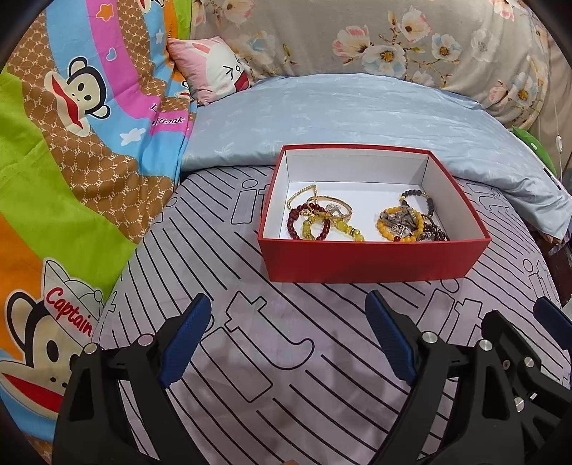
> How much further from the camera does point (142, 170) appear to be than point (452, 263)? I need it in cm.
19.9 cm
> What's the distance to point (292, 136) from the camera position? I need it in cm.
38.6 cm
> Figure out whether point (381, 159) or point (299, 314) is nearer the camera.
Point (299, 314)
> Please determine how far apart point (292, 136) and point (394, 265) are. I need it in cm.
30.7 cm
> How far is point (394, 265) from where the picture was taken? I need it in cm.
18.0 cm
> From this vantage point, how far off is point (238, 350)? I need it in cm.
17.4 cm
